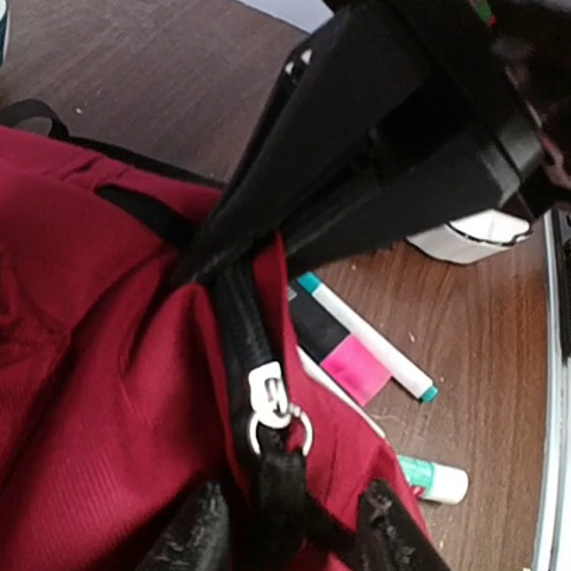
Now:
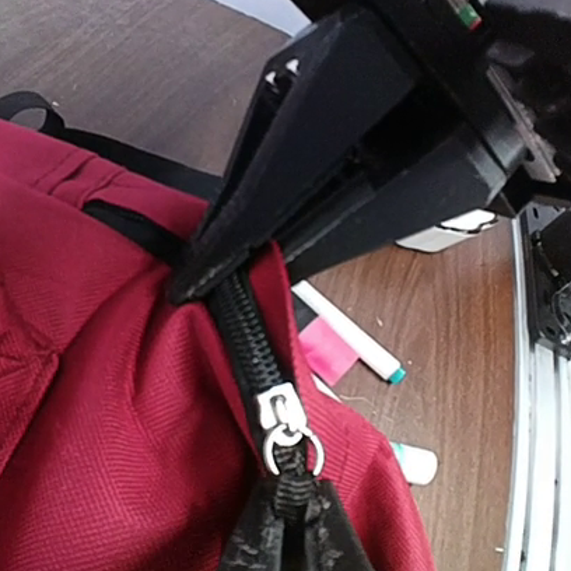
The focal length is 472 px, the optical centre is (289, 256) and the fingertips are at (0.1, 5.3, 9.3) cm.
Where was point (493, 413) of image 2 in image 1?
[524, 430]
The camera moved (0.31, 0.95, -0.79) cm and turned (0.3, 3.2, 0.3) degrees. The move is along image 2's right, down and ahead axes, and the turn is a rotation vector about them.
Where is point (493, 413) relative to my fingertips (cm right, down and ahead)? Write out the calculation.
Match in image 1: (524, 430)
Lens distortion: too large to triangulate
Depth by eye ~ 28.6 cm
Right of the camera ~ 13.7 cm
Down from the camera ~ 10.5 cm
From the fingertips = (right, down, depth) - fingertips = (13.7, 10.5, 28.6) - (0.1, 5.3, 9.3) = (13.6, 5.2, 19.3) cm
Is that point where the fingertips would close? no
